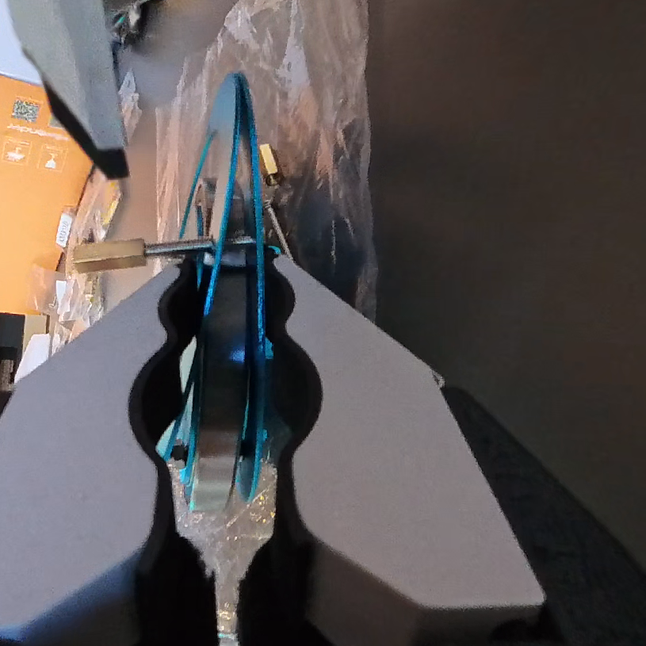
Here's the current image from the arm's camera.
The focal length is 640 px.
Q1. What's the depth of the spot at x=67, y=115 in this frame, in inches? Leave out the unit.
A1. 5.5

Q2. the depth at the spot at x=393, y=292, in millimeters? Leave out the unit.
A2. 166

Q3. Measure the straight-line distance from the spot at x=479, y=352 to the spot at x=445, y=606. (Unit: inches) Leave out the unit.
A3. 3.1

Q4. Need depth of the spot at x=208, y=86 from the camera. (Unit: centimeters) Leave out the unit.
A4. 28.4

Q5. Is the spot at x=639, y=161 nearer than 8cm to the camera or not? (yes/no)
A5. No

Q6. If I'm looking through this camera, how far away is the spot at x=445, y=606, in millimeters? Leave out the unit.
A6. 68

